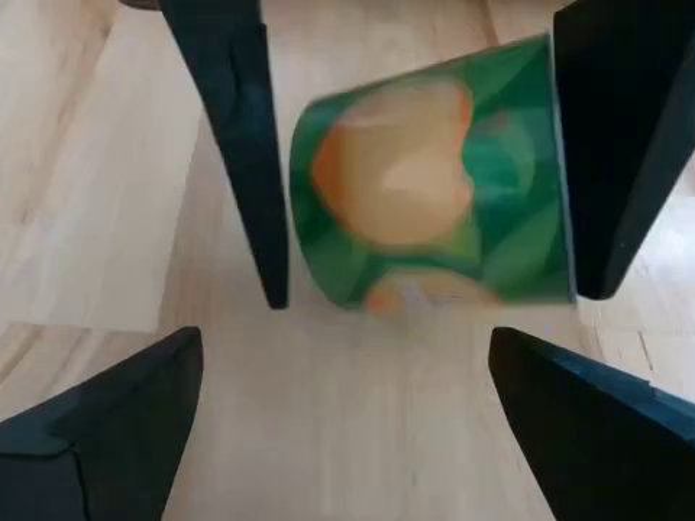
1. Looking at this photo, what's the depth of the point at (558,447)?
3.4 inches
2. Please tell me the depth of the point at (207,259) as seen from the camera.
5.9 inches
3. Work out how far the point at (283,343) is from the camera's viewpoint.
5.5 inches
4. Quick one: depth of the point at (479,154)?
3.5 inches
